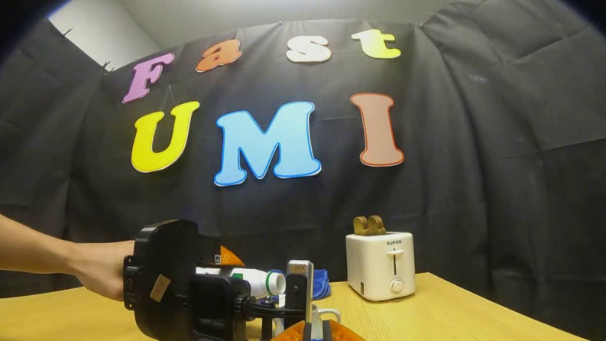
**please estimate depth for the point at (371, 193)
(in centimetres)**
Depth: 73.3 cm.

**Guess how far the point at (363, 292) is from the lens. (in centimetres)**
45.1 cm from the camera.

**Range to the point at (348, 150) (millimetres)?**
Approximately 776 mm.

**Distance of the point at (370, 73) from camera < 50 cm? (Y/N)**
N.

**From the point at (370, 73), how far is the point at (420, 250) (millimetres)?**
Estimated: 768 mm.

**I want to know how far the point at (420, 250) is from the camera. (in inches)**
The depth is 25.8 in.

